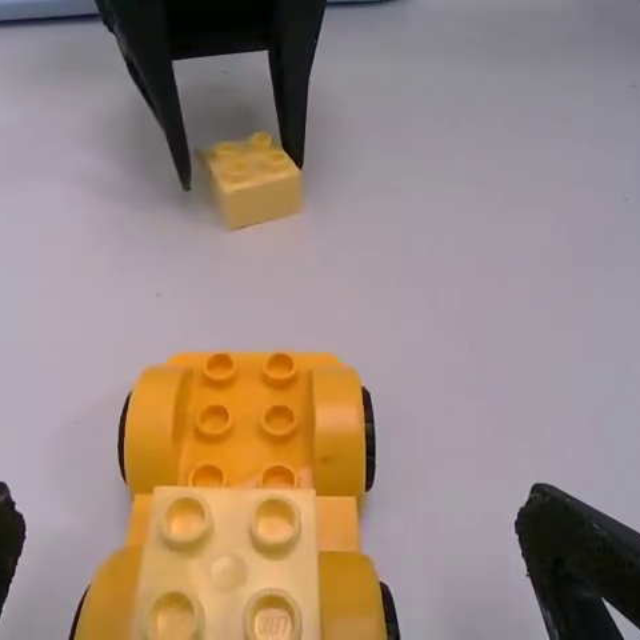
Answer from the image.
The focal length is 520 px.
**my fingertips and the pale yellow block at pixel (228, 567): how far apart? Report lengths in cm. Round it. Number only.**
1

